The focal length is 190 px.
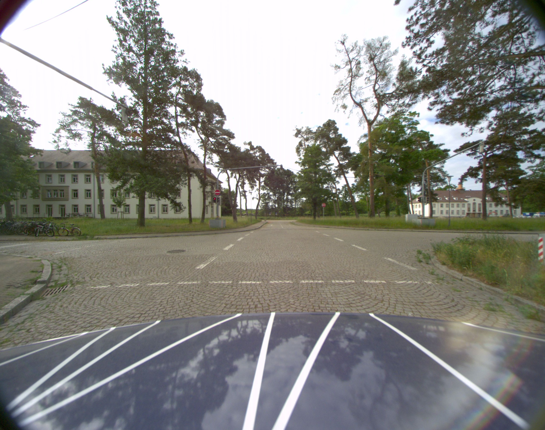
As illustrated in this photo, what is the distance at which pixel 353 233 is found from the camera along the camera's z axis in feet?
58.2

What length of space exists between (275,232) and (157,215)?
37.3 metres

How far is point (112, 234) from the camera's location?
15.1 metres

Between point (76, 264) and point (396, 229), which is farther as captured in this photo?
point (396, 229)

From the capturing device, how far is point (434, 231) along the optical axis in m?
18.9

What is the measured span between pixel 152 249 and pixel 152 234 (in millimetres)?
7359

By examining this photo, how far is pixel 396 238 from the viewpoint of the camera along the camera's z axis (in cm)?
1355

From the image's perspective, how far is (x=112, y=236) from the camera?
14.6m

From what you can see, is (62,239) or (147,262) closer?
(147,262)

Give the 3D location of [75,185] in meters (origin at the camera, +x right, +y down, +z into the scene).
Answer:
(-45.61, -7.29, 44.01)

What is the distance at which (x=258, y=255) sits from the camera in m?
7.88

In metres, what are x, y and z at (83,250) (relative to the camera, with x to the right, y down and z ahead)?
(-9.44, 1.64, 9.52)

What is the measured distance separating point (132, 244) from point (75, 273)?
577cm

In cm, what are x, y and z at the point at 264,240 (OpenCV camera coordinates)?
(-57, 151, 1238)

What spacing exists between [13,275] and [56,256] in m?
3.63

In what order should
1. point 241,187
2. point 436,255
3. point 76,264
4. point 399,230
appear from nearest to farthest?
point 436,255, point 76,264, point 399,230, point 241,187

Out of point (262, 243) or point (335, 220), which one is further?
point (335, 220)

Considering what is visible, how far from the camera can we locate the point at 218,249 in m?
9.36

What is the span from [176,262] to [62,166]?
62242 millimetres

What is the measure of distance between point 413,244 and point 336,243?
170 inches

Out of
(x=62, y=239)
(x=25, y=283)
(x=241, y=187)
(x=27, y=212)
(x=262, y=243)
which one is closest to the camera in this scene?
(x=25, y=283)

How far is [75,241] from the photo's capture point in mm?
12607

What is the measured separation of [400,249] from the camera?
9.44 meters
